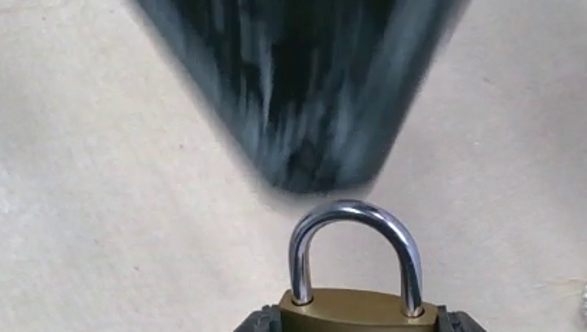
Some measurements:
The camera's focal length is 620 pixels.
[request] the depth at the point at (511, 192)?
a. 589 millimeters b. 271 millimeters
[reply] b
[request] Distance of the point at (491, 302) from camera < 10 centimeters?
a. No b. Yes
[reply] a
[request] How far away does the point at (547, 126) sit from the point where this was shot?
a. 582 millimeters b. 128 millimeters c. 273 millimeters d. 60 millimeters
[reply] c
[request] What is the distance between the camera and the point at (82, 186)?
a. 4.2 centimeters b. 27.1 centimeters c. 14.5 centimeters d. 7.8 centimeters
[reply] b
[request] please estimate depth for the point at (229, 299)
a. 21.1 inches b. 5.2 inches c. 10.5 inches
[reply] c
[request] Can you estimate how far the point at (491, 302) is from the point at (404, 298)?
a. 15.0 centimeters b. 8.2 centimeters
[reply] a
